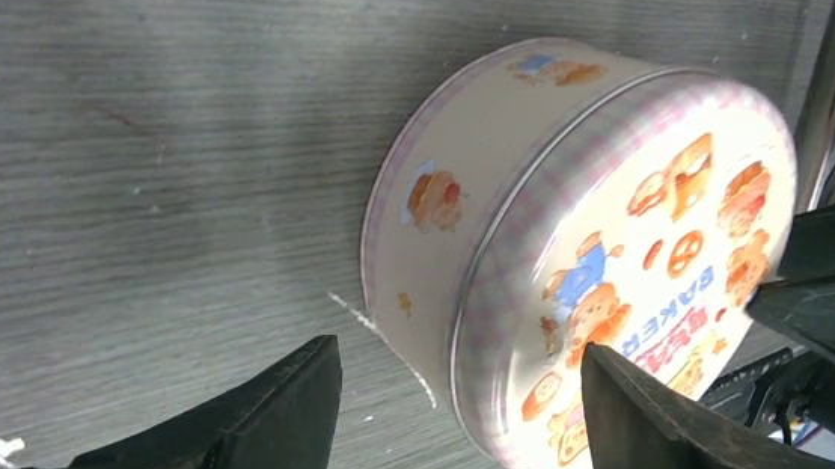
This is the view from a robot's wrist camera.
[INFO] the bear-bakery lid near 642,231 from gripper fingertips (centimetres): 5.6
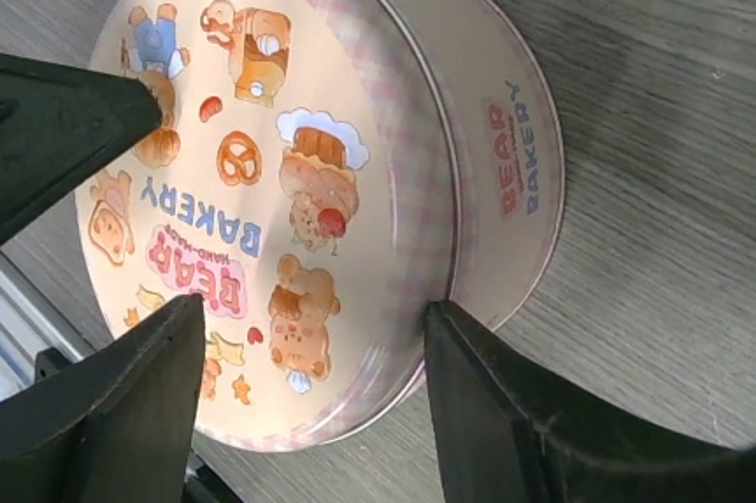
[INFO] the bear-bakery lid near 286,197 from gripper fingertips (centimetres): 2.7
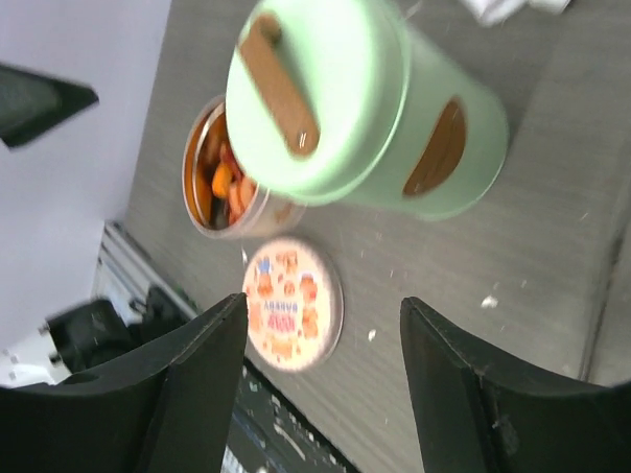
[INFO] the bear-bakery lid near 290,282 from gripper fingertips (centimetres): 25.4
